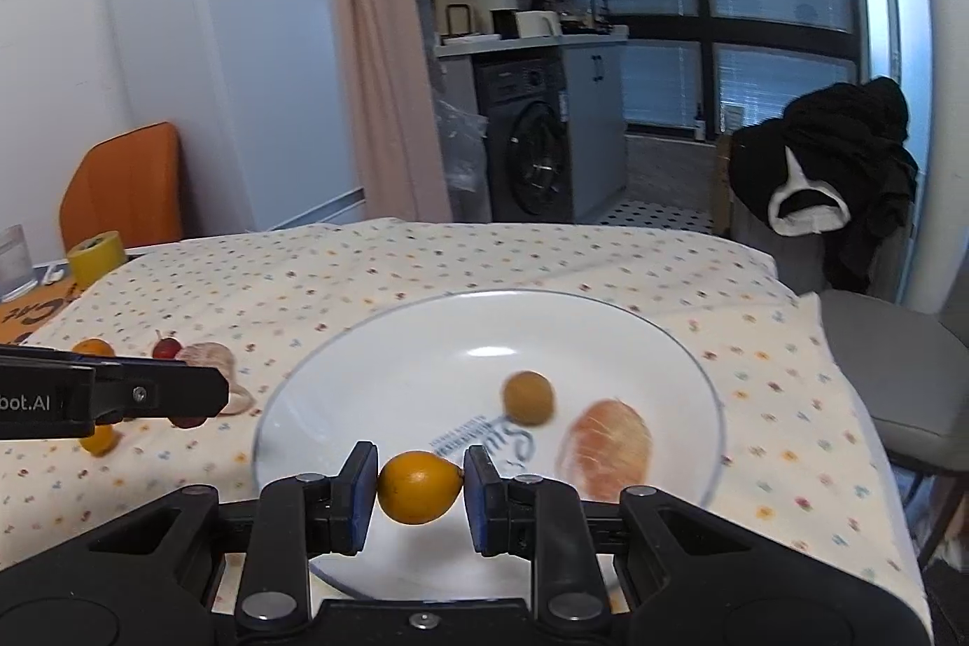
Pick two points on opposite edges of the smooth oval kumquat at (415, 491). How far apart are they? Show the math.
Physical size ≈ 2.0 cm
Edges: (400, 523), (434, 454)
Size in the image = √((434 − 400)² + (523 − 454)²) = 77 px
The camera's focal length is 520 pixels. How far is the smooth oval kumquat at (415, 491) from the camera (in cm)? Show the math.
Distance = focal length × physical size ÷ size in the image = 520 × 2.0 ÷ 77 = 13.5 cm
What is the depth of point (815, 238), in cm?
84.3
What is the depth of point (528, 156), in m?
1.791
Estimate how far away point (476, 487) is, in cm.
11.0
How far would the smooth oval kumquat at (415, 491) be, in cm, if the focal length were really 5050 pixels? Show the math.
Distance = focal length × physical size ÷ size in the image = 5050 × 2.0 ÷ 77 = 131.2 cm
